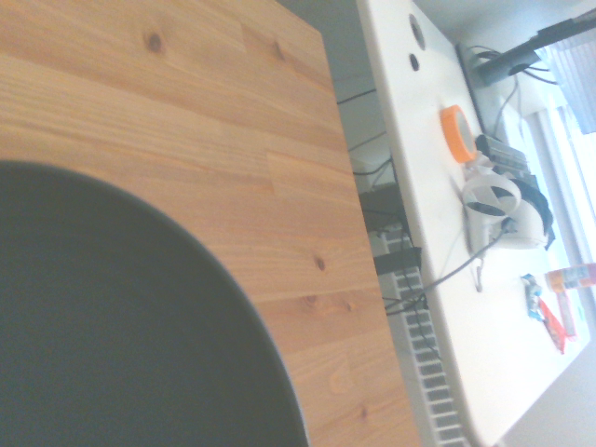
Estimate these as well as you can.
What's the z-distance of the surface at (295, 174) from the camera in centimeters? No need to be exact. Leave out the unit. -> 57
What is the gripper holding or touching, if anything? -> No gripper fingers can be clearly made out, and nothing is seen being held.
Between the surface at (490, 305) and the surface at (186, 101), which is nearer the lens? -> surface at (186, 101)
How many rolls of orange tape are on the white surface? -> Just one
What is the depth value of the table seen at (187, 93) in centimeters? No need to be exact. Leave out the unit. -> 45
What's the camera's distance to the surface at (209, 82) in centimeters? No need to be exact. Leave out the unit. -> 48
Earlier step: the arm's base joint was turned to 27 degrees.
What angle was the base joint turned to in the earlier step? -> The base joint was turned to 27 degrees.
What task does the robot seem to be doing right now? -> No clear task visible
